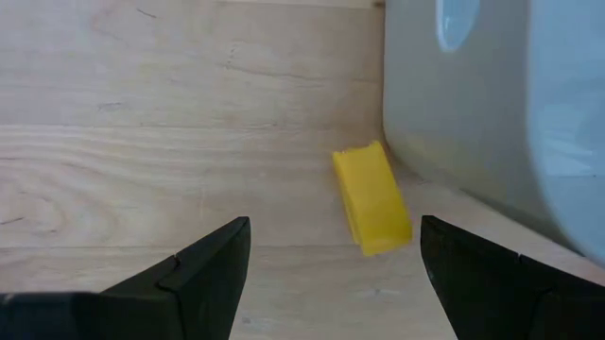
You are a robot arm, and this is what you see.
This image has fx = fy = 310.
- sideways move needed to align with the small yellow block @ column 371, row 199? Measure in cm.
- right: 1.3 cm
